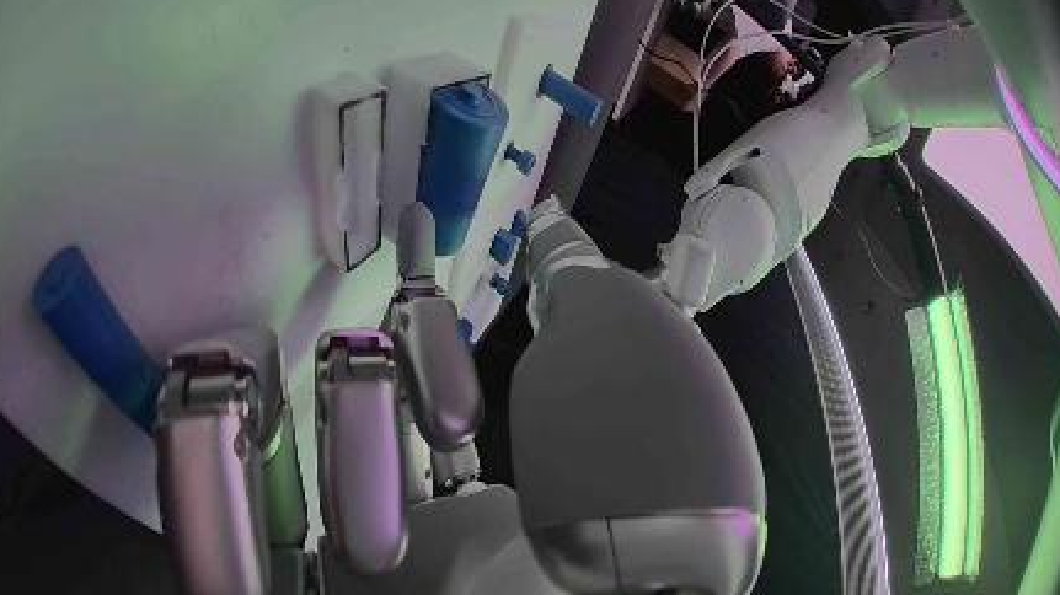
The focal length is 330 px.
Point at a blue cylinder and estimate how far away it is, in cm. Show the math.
Pixel: (461, 151)
Endpoints: (421, 159), (487, 171)
Size in the image = √((487 - 421)² + (171 - 159)²) = 67 px
Actual size ≈ 2.5 cm
Depth = focal length · actual size / size in the image = 330 · 2.5 / 67 = 12.3 cm
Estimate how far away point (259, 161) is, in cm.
7.8
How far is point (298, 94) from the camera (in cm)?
7.9
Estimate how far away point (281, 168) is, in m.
0.086
